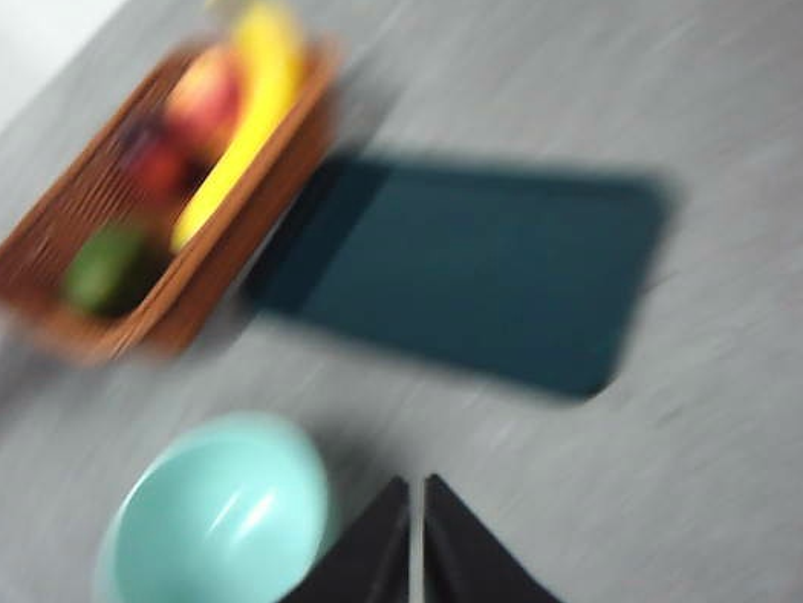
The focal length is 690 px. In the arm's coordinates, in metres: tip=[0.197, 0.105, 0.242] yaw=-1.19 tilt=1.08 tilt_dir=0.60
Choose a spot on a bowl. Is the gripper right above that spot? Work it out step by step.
Bowl: at (214, 544)
Going straight down, the gripper lands: below the picture
Offset right in the picture ≈ -0.199 m
Offset up in the picture ≈ 0.093 m
Picture right, in the arm's axes = (cos(yaw), sin(yaw)) = (cos(-1.19), sin(-1.19)) = (0.372, -0.928)
Picture up, in the arm's axes = (-sin(yaw), cos(yaw)) = (0.928, 0.372)
Move = offset right × picture right + offset up × picture up = -0.199 × (0.372, -0.928) + 0.093 × (0.928, 0.372) = (0.012, 0.219) m
Target = tip + move = (0.197, 0.105) + (0.012, 0.219) = (0.209, 0.324) m
Distance to move = √(0.012² + 0.219²) = 0.219 m
Lined up (within 0.02 m)? 0.219 ≥ 0.02, so no
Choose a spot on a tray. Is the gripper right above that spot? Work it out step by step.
Tray: at (471, 265)
Going straight down, the gripper lands: below the picture
Offset right in the picture ≈ -0.040 m
Offset up in the picture ≈ 0.248 m
Picture right, in the arm's axes = (cos(yaw), sin(yaw)) = (cos(-1.19), sin(-1.19)) = (0.372, -0.928)
Picture up, in the arm's axes = (-sin(yaw), cos(yaw)) = (0.928, 0.372)
Move = offset right × picture right + offset up × picture up = -0.040 × (0.372, -0.928) + 0.248 × (0.928, 0.372) = (0.215, 0.129) m
Target = tip + move = (0.197, 0.105) + (0.215, 0.129) = (0.412, 0.234) m
Distance to move = √(0.215² + 0.129²) = 0.251 m
Lined up (within 0.02 m)? 0.251 ≥ 0.02, so no
